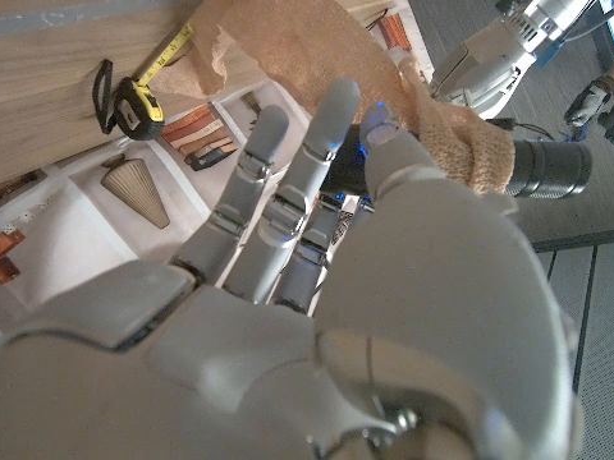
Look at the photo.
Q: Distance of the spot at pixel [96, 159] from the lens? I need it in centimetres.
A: Approx. 48.0 centimetres
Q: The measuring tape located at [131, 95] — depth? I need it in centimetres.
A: Approx. 39.6 centimetres
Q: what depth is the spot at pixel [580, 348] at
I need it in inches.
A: Approx. 51.0 inches
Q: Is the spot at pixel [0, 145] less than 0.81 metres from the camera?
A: Yep
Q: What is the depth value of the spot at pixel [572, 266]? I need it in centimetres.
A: Approx. 169.1 centimetres
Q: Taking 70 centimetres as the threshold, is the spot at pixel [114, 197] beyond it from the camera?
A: Nope
